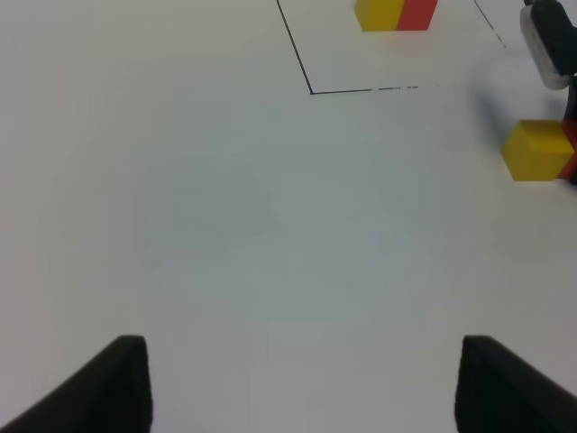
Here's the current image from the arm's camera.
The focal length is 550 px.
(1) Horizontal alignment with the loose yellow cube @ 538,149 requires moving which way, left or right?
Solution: right
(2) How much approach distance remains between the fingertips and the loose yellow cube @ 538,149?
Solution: 33.0 centimetres
